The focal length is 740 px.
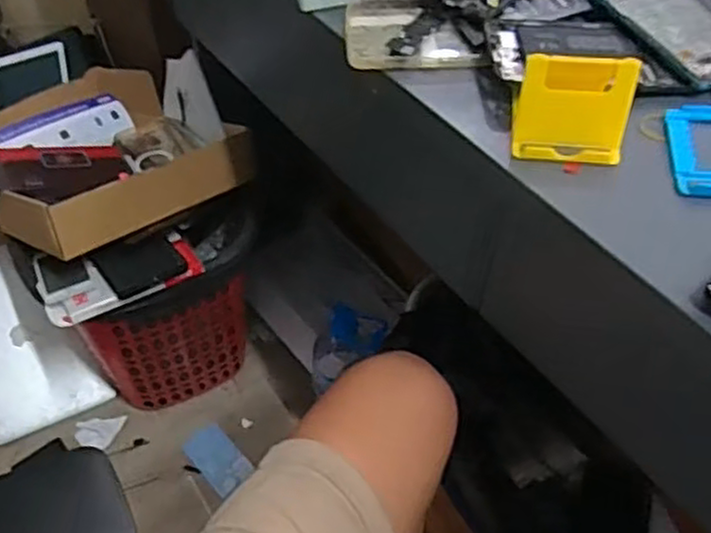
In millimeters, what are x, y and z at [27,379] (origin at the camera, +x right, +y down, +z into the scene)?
(-553, 191, 1177)

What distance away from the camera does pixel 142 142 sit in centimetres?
105.5

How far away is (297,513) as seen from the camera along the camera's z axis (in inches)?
21.48

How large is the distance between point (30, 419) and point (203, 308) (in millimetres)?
412

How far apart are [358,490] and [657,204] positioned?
0.297m

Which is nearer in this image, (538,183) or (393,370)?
(538,183)

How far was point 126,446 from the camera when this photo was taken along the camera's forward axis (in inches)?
45.61

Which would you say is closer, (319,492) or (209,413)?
(319,492)

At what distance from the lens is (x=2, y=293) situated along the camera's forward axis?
3.903 feet

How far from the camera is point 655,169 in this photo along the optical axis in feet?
1.761

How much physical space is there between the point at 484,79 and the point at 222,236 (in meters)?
0.596

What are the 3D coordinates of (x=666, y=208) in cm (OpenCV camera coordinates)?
(20.1, -3.7, 51.8)

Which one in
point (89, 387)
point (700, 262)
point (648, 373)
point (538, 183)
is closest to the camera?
point (700, 262)

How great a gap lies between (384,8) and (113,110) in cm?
55.8

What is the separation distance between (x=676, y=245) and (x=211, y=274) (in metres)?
0.587

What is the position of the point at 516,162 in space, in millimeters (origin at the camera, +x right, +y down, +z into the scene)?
(109, -71, 539)

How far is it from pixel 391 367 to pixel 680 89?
0.306 metres

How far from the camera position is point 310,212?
4.058 feet

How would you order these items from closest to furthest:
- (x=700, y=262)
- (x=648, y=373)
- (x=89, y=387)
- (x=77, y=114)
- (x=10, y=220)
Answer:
(x=700, y=262) → (x=648, y=373) → (x=10, y=220) → (x=77, y=114) → (x=89, y=387)

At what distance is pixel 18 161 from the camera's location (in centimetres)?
91.6

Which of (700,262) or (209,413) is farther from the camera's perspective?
(209,413)

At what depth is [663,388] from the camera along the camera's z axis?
1.961 feet

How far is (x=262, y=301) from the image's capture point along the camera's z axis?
48.48 inches
